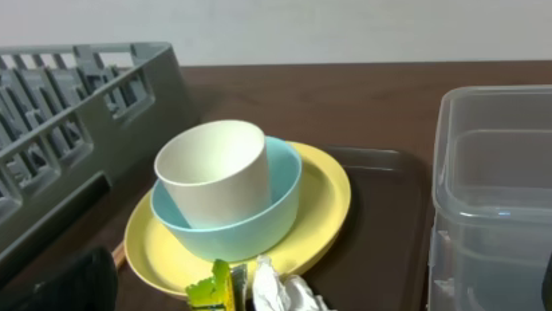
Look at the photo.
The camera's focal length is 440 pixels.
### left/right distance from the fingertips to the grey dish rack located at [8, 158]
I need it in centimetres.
24.2 centimetres to the left

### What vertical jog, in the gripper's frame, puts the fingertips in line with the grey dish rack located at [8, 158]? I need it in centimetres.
8.8 centimetres down

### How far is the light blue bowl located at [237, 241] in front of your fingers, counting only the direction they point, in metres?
0.171 metres

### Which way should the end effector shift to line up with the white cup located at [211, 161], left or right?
Left

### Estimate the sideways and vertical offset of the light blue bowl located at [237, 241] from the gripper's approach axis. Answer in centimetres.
6.2 centimetres to the left, 12.9 centimetres down

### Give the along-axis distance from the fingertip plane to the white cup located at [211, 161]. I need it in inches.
8.2 inches

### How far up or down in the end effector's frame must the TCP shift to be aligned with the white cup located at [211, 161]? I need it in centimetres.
8.6 centimetres down

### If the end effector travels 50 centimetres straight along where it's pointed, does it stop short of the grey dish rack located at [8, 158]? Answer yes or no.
No

